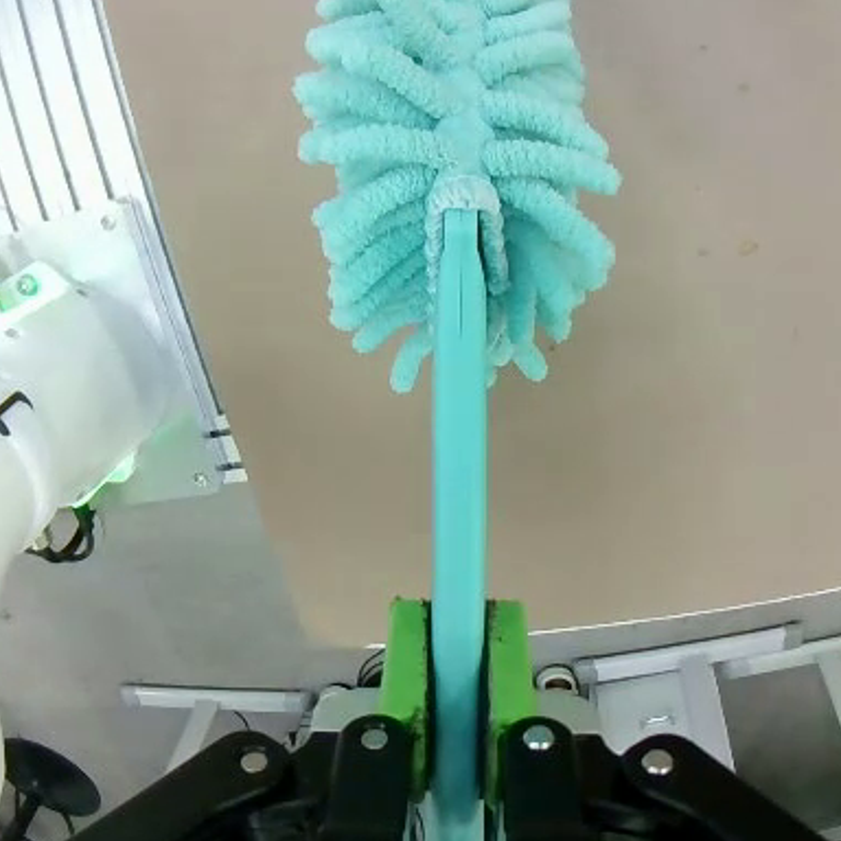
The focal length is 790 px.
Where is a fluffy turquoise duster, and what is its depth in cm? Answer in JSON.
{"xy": [441, 101], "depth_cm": 14.5}
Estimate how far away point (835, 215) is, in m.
0.35
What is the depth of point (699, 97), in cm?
33.2
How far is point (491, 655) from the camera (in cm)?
13.0
